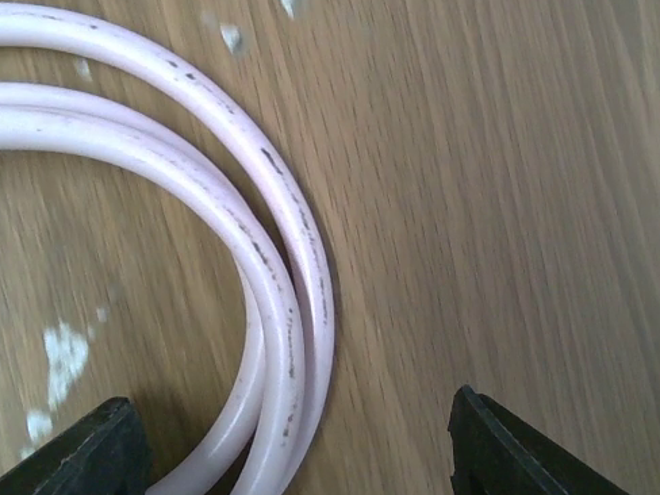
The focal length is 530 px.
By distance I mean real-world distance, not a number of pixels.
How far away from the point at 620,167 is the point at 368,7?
74 mm

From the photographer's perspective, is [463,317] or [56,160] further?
[463,317]

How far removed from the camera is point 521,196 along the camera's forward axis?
12.5 cm

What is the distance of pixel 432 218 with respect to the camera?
0.386ft

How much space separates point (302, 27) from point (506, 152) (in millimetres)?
54

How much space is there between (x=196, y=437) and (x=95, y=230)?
0.044m

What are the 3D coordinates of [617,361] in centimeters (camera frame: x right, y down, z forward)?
(7.0, 2.8, 13.2)

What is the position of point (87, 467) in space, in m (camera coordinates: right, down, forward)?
(-0.034, 0.031, 0.072)

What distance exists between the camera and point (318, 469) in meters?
0.107

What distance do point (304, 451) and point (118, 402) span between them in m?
0.037

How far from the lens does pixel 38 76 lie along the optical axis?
0.093m

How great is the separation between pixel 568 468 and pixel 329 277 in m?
0.052

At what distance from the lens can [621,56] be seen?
0.136 metres

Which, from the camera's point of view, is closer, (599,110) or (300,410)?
(300,410)

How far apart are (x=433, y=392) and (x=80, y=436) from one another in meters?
0.072

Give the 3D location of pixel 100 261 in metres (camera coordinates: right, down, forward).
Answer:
(-0.042, 0.003, 0.095)

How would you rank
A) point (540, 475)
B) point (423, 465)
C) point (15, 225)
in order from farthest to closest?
point (423, 465), point (15, 225), point (540, 475)

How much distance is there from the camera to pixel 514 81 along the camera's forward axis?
0.412ft

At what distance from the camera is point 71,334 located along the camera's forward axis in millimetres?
93

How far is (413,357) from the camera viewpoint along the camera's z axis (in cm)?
11.5

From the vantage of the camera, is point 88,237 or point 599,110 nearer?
point 88,237

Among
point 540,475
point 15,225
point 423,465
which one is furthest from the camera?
point 423,465

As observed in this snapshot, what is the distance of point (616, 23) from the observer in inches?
5.35
